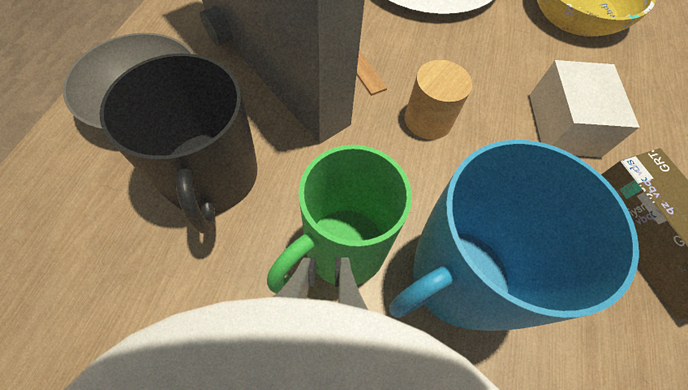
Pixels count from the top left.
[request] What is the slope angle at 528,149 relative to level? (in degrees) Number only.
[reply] 90
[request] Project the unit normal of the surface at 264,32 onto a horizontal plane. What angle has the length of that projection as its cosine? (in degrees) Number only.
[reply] 0
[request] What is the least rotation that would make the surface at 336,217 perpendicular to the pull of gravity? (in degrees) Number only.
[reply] 1
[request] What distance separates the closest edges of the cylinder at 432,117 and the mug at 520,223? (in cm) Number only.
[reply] 8.7
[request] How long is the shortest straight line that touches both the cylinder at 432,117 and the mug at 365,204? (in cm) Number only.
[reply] 9.9
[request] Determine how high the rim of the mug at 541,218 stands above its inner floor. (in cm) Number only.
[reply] 11.6
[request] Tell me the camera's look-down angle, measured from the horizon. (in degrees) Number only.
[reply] 63
